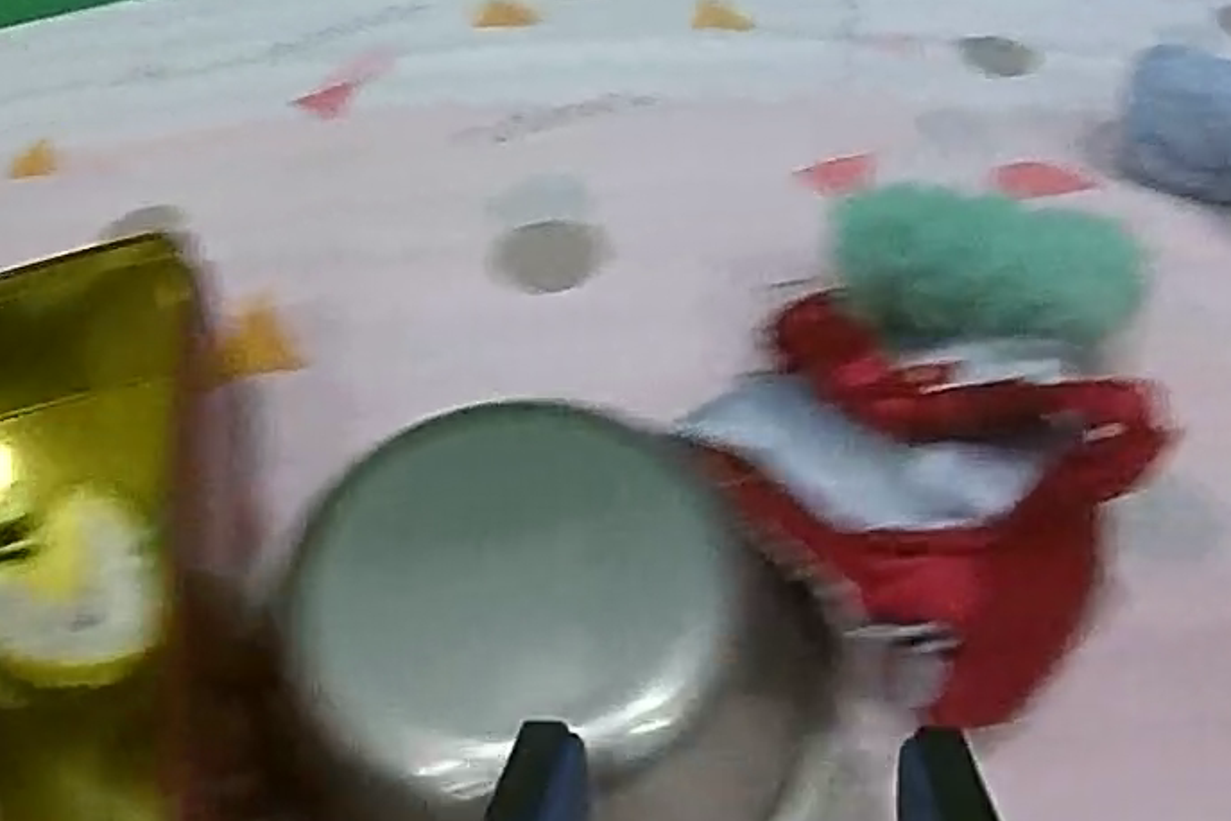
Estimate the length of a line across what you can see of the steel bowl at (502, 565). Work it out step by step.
Real size ≈ 11.2 cm
Edge pixels: (280, 584), (827, 778)
Apparent size = √((827 − 280)² + (778 − 584)²) = 580 px
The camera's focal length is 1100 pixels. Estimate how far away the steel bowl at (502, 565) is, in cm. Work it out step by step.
Depth = focal length × real size / apparent size = 1100 × 11.2 / 580 = 21.2 cm
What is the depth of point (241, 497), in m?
0.238
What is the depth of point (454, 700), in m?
0.177
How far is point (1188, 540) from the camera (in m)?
0.251
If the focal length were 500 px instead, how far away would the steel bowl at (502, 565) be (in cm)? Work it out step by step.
Depth = focal length × real size / apparent size = 500 × 11.2 / 580 = 9.7 cm
